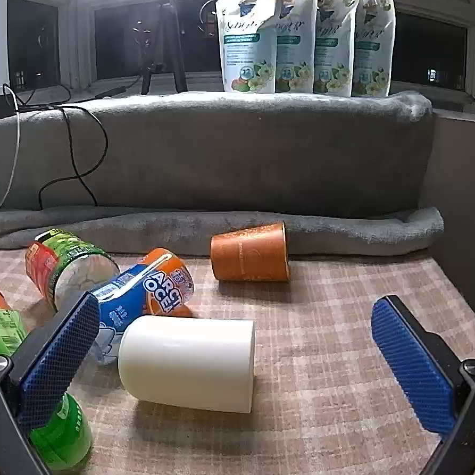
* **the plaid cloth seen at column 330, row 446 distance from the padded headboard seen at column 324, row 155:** 34.6 cm
